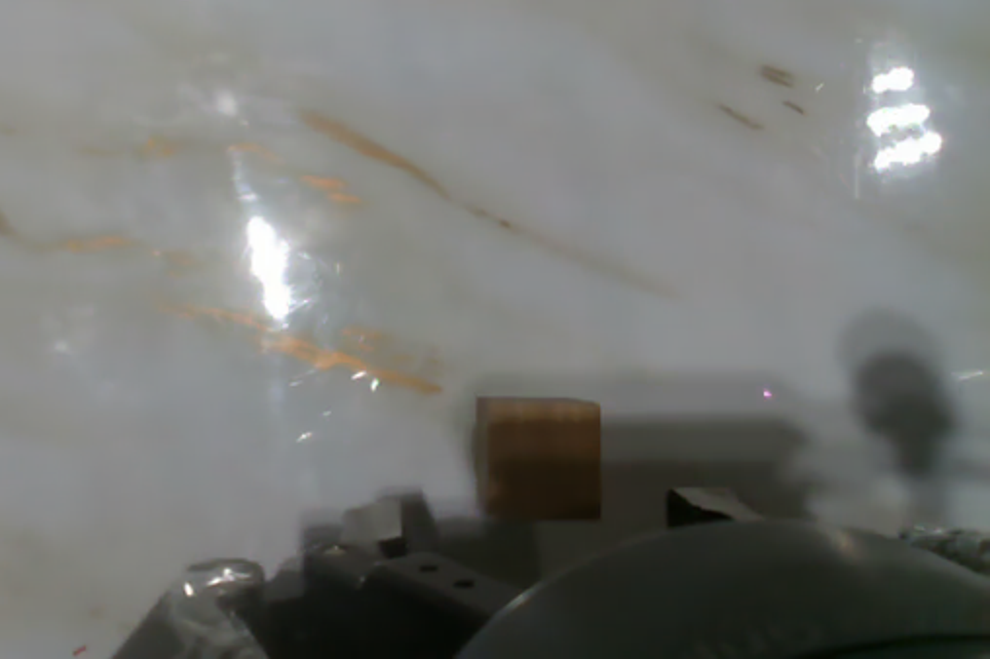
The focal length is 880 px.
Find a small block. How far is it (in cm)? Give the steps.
Pixel: (536, 451)
Edge pixels: (539, 398), (539, 519)
Size in pixels = 519 − 398 = 121 px
Physical size ≈ 3.1 cm
Depth = focal length × physical size ÷ size in pixels = 880 × 3.1 ÷ 121 = 22.5 cm
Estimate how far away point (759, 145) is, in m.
0.264
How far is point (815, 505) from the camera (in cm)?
25.9
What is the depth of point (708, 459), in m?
0.259
